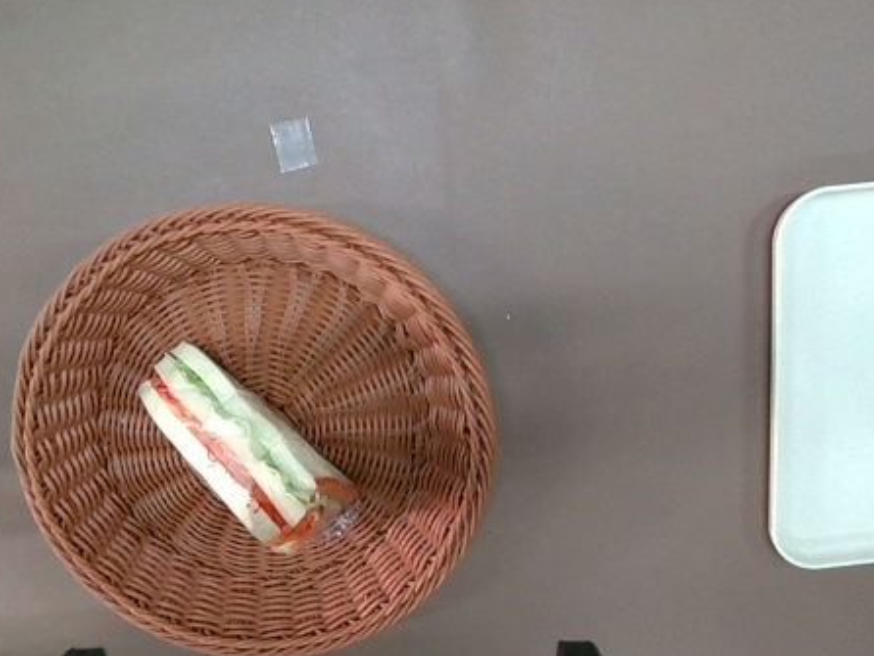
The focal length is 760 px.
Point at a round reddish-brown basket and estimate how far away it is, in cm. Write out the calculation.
Pixel: (398, 562)
Endpoints: (12, 431), (492, 431)
Span in pixels = 492 - 12 = 480 px
Physical span ≈ 29.5 cm
Distance from the camera = focal length * physical span / span in pixels = 760 * 29.5 / 480 = 46.7 cm
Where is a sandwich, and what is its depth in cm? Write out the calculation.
Pixel: (245, 447)
Endpoints: (209, 488), (275, 415)
Span in pixels = sqrt((275 - 209)^2 + (488 - 415)^2) = 98 px
Physical span ≈ 5.6 cm
Distance from the camera = focal length * physical span / span in pixels = 760 * 5.6 / 98 = 43.4 cm
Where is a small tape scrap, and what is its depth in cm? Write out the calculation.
Pixel: (296, 140)
Endpoints: (288, 119), (299, 171)
Span in pixels = sqrt((299 - 288)^2 + (171 - 119)^2) = 53 px
Physical span ≈ 3.3 cm
Distance from the camera = focal length * physical span / span in pixels = 760 * 3.3 / 53 = 47.3 cm
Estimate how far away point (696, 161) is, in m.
0.48
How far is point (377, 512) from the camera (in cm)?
52.0
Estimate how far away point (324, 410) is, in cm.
50.5
